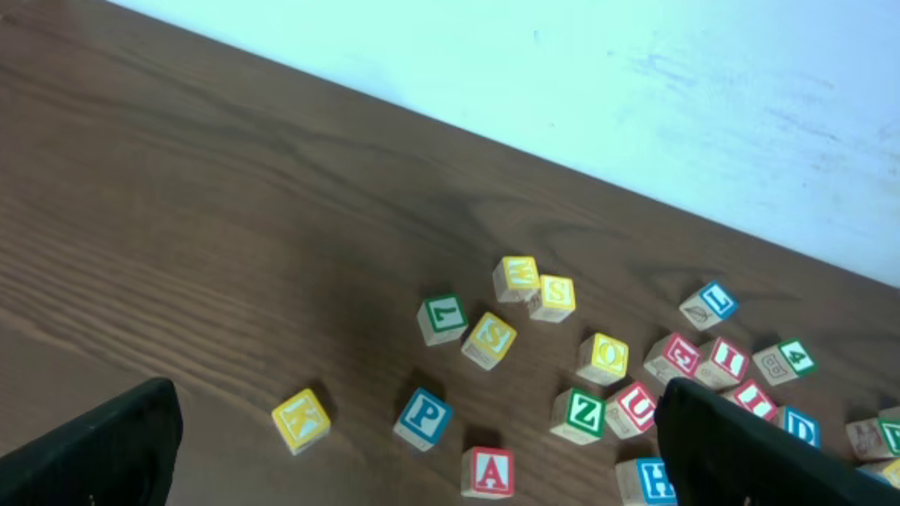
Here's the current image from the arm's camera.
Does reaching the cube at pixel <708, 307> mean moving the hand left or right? right
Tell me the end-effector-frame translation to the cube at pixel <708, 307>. right by 26.7 cm; down by 18.7 cm; forward by 30.3 cm
